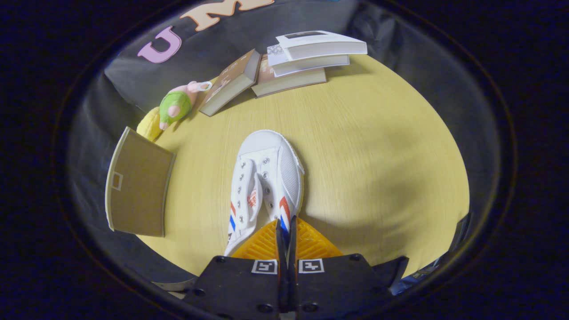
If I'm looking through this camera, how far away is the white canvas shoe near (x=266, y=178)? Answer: In this image, the depth of the white canvas shoe near (x=266, y=178) is roughly 16.8 centimeters.
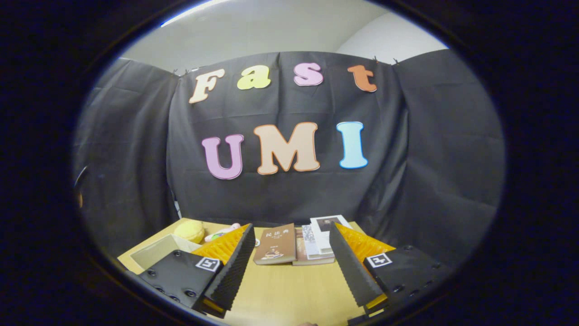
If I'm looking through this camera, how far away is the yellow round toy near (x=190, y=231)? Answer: In this image, the depth of the yellow round toy near (x=190, y=231) is roughly 53.6 centimeters.
